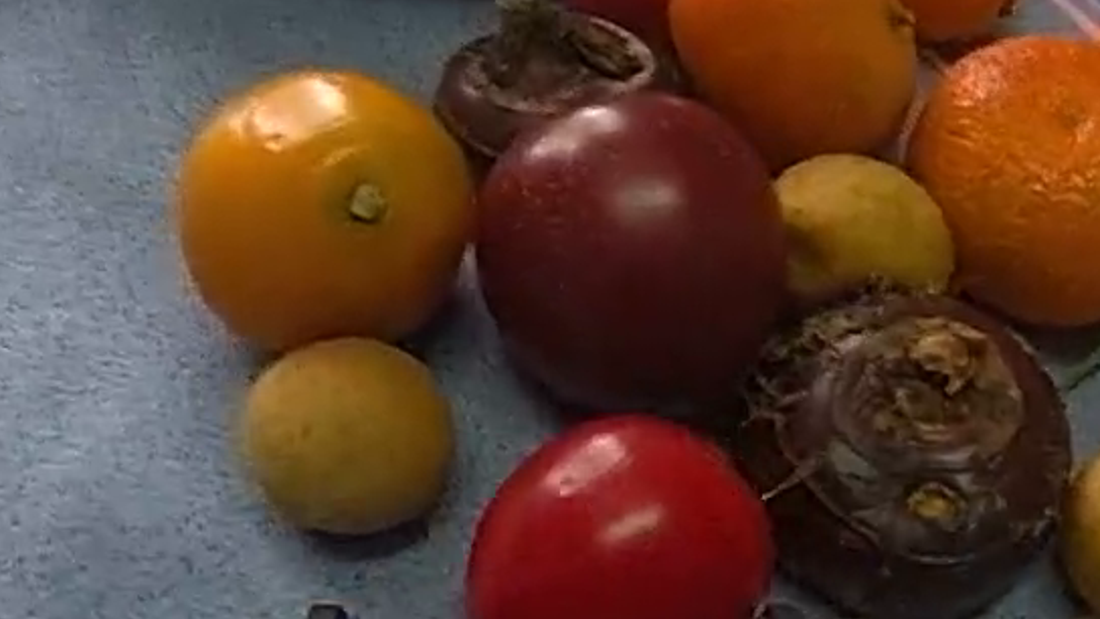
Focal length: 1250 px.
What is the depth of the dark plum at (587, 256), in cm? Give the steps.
Real size ≈ 3.8 cm
Edges: (476, 256), (787, 256)
Size in pixels = 787 − 476 = 311 px
Depth = focal length × real size ÷ size in pixels = 1250 × 3.8 ÷ 311 = 15.3 cm
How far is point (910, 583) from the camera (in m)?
0.14
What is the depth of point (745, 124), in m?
0.17
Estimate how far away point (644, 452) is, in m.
0.12
